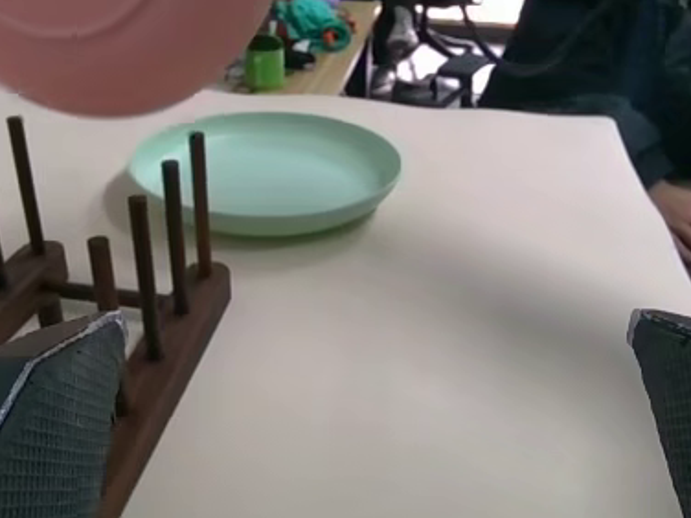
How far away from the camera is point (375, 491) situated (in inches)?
10.95

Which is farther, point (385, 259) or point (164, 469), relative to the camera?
point (385, 259)

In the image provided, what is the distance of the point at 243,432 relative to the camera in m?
0.303

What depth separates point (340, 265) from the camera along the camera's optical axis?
1.416 feet

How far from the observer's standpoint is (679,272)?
43.8 centimetres

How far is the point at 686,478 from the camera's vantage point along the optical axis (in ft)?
0.293

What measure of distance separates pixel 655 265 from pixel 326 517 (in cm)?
28.1

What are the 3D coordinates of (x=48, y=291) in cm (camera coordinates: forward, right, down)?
(37.9, -15.8, 1.7)

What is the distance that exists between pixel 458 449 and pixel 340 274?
0.148m

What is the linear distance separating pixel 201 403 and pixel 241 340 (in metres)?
0.050

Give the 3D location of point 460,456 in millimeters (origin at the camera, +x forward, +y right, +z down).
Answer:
(297, 47, 81)

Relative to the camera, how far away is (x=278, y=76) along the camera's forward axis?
1140 millimetres

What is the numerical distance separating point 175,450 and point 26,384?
23.2 cm

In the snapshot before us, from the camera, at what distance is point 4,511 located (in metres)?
0.065

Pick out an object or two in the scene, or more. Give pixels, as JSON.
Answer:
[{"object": "person", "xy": [607, 32]}]

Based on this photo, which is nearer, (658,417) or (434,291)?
(658,417)

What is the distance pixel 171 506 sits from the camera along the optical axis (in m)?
0.267

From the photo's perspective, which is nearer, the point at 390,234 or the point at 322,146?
the point at 390,234
